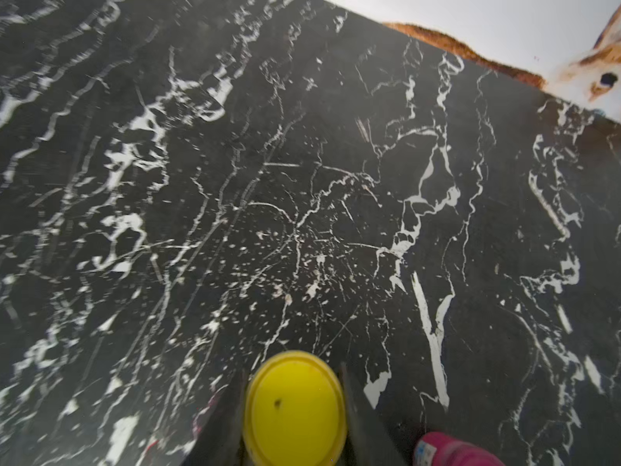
Along the camera's viewing axis, the spot at (x=45, y=56) is 0.20 m out.
Out of the yellow jar at (x=293, y=408) and the spot at (x=449, y=117), closest to the camera is the yellow jar at (x=293, y=408).
The extra depth of the spot at (x=595, y=125) over the spot at (x=132, y=386) is 0.17 m.
Of the spot at (x=285, y=162) and the spot at (x=320, y=48), the one farther from the camera is the spot at (x=320, y=48).
Taking depth into account, the yellow jar at (x=293, y=408) and the spot at (x=320, y=48) are 0.30 m apart.
From where the picture was taken, the spot at (x=118, y=426) is about 0.13 m away.
